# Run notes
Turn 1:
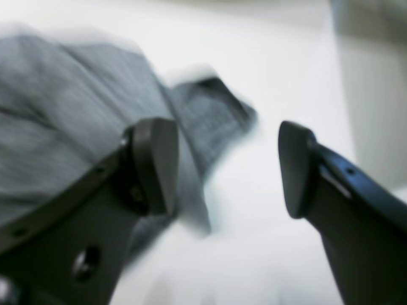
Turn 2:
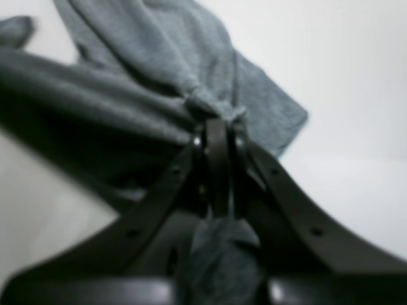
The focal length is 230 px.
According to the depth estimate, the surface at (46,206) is 19.6 centimetres from the camera.
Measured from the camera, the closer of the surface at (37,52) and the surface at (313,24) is the surface at (37,52).
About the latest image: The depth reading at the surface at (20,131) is 20.0 centimetres.
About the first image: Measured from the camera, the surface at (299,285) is 19.2 centimetres away.
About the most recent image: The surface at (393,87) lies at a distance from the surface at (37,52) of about 38.7 centimetres.
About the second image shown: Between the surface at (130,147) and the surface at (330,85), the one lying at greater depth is the surface at (330,85).
